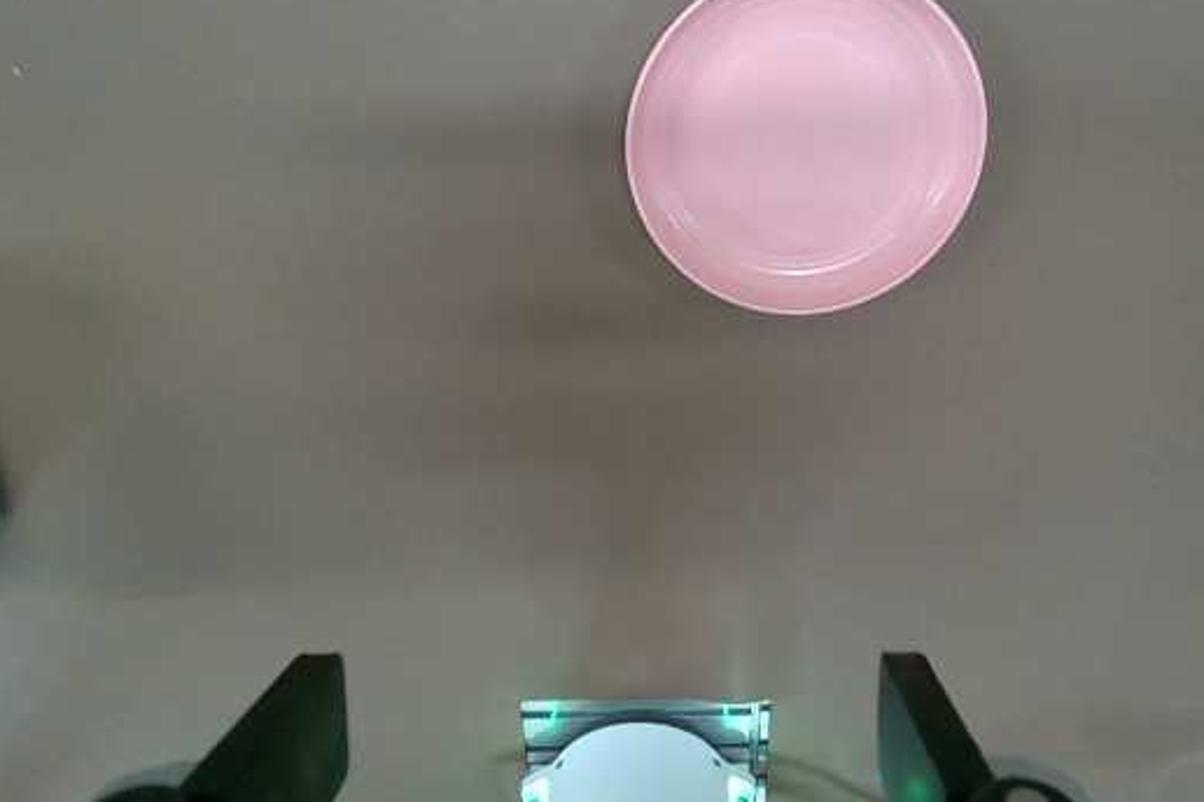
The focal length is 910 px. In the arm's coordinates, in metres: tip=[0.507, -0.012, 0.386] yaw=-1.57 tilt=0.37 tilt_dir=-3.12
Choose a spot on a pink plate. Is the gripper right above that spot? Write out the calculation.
Pink plate: pixel (808, 113)
Where the gripper would land: (646, 143)
Gap right in the image ≈ 0.091 m
Gap up in the image ≈ 0.013 m
Image right, in the arm's axes = (cos(yaw), sin(yaw)) = (cos(-1.57), sin(-1.57)) = (0.001, -1.000)
Image up, in the arm's axes = (-sin(yaw), cos(yaw)) = (1.000, 0.001)
Move = gap right · image right + gap up · image up = 0.091 · (0.001, -1.000) + 0.013 · (1.000, 0.001) = (0.013, -0.091) m
New position = tip + move = (0.507, -0.012) + (0.013, -0.091) = (0.520, -0.103) m
Length of the move = √(0.013² + (-0.091)²) = 0.092 m
Lined up (within 0.02 m)? 0.092 ≥ 0.02, so no
